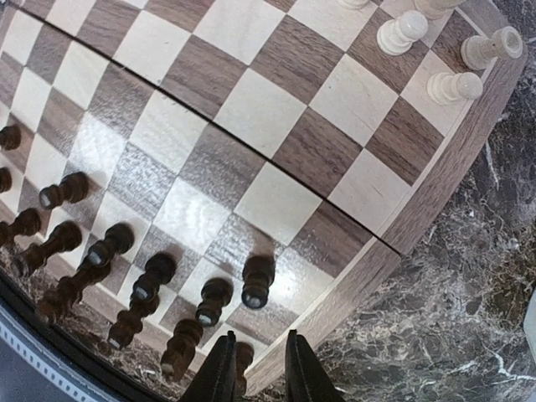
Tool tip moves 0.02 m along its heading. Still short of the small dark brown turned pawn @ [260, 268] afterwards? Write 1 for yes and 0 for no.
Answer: 1
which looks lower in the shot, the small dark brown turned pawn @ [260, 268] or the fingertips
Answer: the fingertips
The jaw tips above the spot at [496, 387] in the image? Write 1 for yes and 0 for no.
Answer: 1
